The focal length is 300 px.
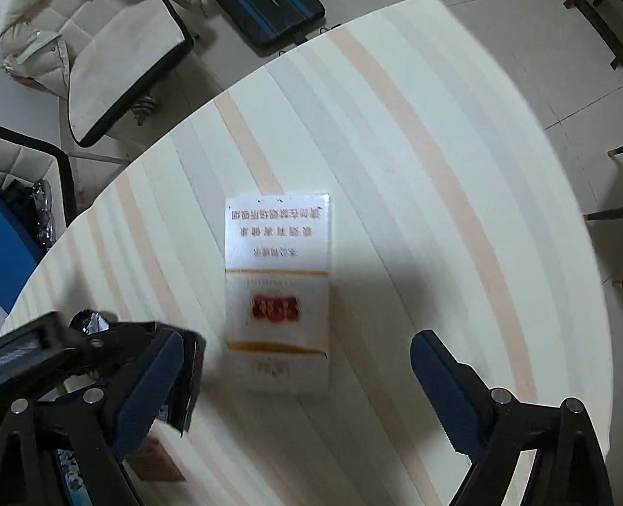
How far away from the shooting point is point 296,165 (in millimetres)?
156

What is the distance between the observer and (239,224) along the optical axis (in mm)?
157

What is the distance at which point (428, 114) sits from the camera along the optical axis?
0.141 metres

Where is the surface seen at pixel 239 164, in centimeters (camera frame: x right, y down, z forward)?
(-4.1, -5.1, 16.3)

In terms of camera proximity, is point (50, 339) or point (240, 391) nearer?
point (50, 339)

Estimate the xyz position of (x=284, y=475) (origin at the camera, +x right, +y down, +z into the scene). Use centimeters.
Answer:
(-1.7, 15.7, 16.6)

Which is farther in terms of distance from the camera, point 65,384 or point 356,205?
point 65,384

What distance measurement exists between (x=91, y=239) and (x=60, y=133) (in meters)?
1.513

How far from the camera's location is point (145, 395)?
7.0cm

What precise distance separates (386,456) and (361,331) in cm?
9.0

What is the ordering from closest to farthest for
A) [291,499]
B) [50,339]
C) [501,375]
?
[50,339] → [501,375] → [291,499]

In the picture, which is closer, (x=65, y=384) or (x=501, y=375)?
(x=501, y=375)

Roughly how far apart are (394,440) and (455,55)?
235 millimetres

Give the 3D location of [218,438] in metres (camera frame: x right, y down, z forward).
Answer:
(-0.064, 0.132, 0.175)

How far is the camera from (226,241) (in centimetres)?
15.7

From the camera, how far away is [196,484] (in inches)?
7.21

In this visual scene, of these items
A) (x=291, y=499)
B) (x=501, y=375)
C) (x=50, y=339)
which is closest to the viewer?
(x=50, y=339)

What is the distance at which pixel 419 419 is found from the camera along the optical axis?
0.148 metres

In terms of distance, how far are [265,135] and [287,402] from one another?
0.517 feet

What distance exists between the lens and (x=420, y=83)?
5.52 inches

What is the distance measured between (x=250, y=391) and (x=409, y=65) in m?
0.217

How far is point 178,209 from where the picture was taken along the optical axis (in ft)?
0.564

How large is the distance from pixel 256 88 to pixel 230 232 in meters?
0.089
